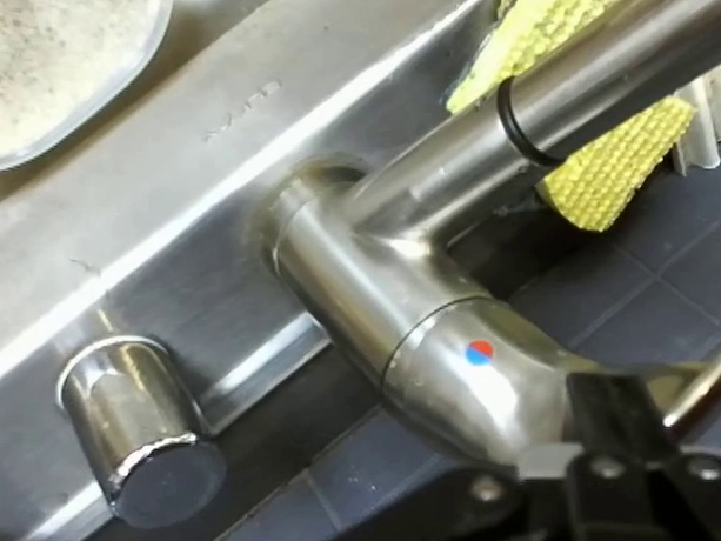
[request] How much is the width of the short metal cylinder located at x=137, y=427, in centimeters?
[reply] It's about 4.2 cm across.
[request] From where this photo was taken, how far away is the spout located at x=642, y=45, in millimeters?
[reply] I'd say 220 mm.
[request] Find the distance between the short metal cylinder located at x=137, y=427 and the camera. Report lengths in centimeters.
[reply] 30.3 cm or so.
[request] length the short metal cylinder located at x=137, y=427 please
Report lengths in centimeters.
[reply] I'd say 7.9 cm.
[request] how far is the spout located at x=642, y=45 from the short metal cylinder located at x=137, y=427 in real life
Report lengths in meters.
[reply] Approximately 0.208 m.
